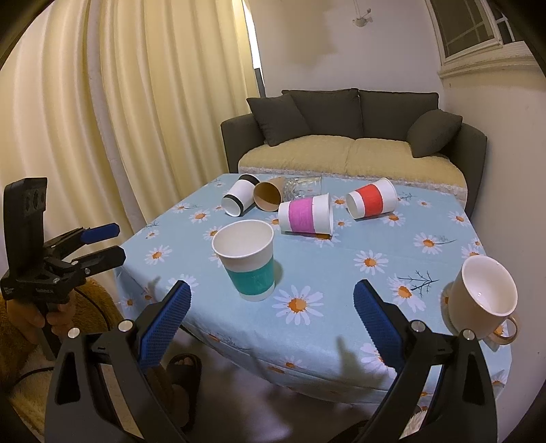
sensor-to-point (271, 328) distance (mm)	232
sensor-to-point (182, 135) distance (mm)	1018
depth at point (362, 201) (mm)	367
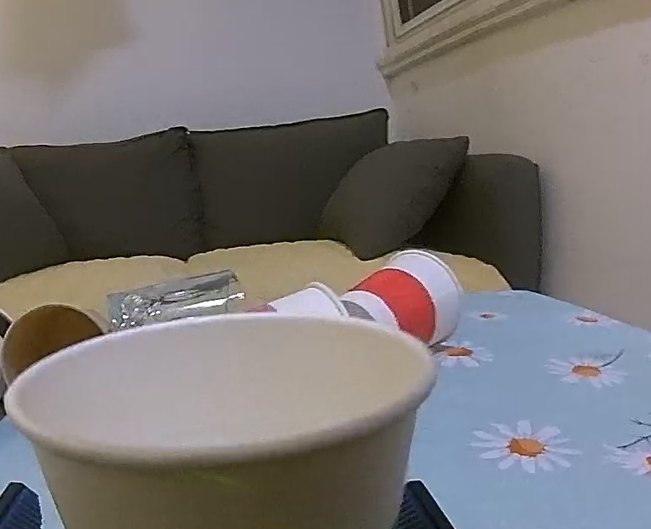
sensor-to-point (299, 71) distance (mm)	1518
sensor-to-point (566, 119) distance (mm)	883
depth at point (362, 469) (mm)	65
